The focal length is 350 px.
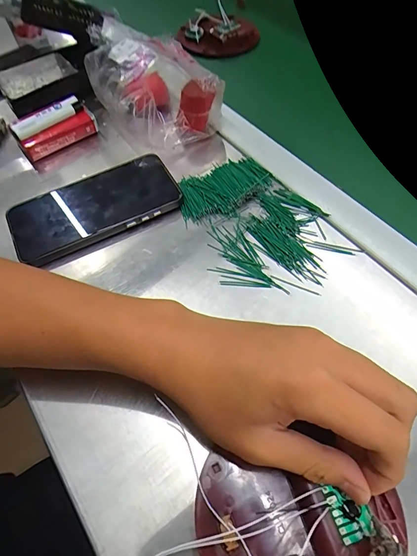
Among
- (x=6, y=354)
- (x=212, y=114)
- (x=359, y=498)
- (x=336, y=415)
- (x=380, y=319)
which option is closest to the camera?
(x=336, y=415)

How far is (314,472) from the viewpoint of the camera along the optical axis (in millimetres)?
194

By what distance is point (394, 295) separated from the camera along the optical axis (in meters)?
0.297

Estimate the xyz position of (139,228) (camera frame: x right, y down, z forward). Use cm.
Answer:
(-6.8, -4.8, 34.9)

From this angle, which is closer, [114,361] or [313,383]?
[313,383]

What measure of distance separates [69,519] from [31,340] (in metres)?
0.167

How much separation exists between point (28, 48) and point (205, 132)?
0.341 metres

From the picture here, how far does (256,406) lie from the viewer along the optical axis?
0.182 meters

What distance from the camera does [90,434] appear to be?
25.1cm

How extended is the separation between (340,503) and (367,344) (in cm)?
11.9

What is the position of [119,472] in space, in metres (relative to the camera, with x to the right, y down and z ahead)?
(-0.059, 0.129, 0.235)

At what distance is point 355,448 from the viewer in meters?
0.199

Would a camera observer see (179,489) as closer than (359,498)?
No

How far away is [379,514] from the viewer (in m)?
0.199

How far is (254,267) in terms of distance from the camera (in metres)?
0.317

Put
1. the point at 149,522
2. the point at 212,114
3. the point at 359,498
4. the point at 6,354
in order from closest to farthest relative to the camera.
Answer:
the point at 359,498
the point at 149,522
the point at 6,354
the point at 212,114

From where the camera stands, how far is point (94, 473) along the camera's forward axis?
23.5 centimetres

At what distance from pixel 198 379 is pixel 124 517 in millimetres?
107

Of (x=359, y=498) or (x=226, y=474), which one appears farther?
(x=226, y=474)

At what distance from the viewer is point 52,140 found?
0.400 meters

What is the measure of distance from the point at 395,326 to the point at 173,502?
0.208 m

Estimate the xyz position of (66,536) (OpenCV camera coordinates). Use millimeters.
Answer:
(-114, 208, 285)

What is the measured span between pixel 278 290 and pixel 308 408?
5.69 inches
